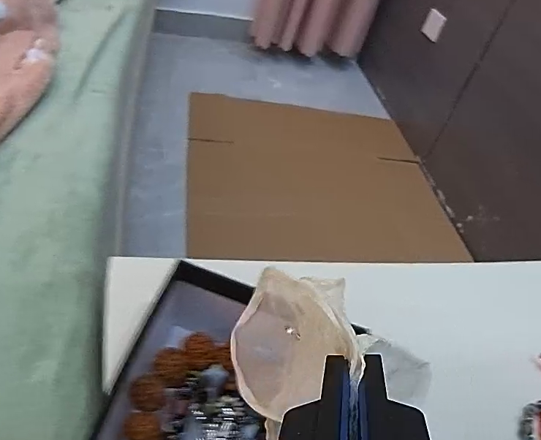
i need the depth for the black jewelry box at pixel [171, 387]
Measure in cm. 19.9
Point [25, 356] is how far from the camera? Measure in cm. 22.8
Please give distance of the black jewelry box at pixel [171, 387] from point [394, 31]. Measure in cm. 155.0
